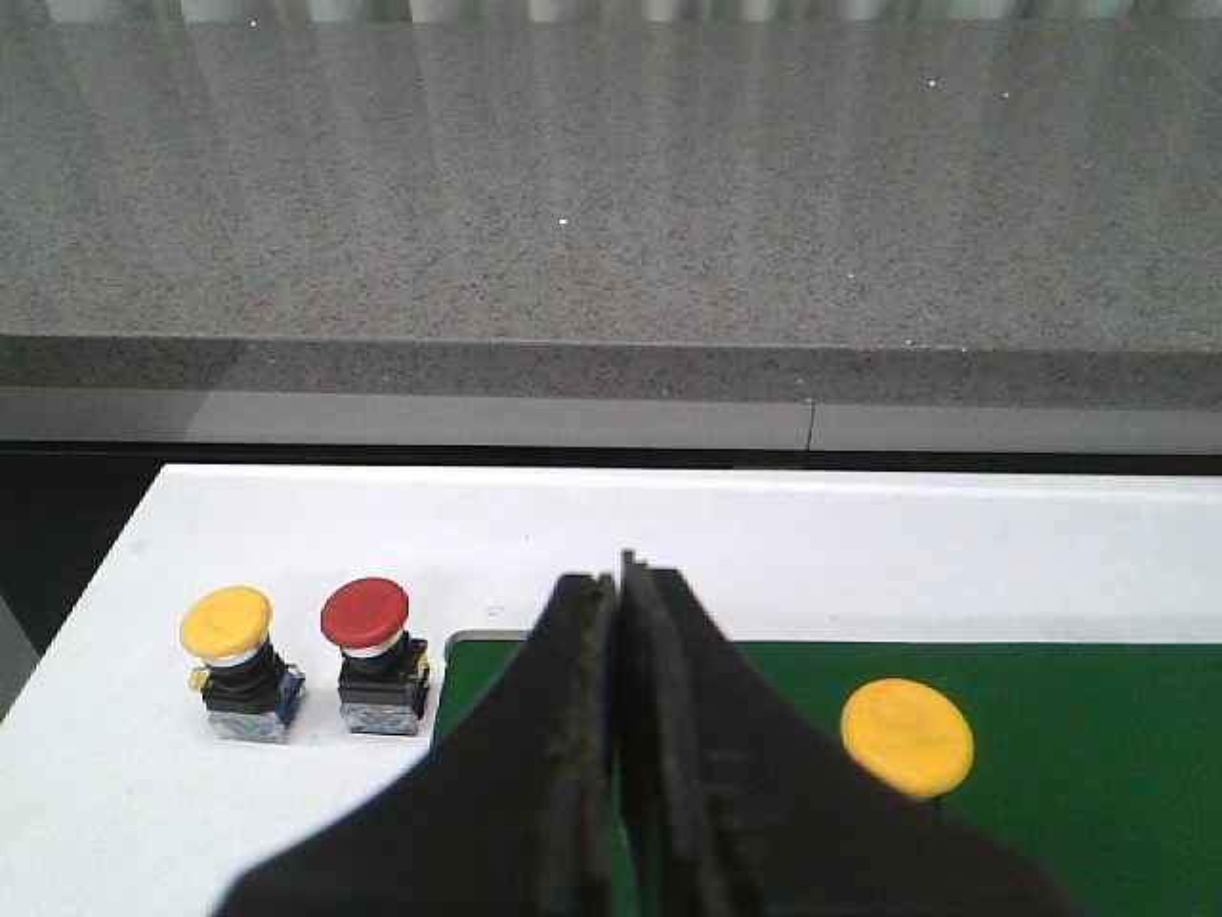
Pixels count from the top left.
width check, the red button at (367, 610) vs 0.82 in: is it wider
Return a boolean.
true

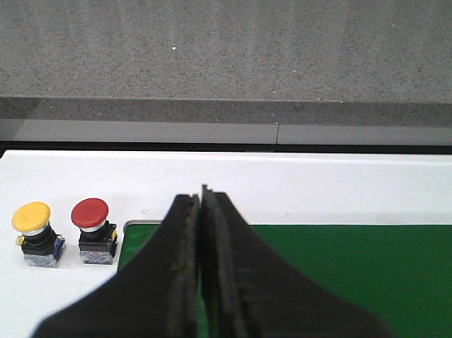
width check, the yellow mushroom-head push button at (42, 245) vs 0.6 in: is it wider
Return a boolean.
true

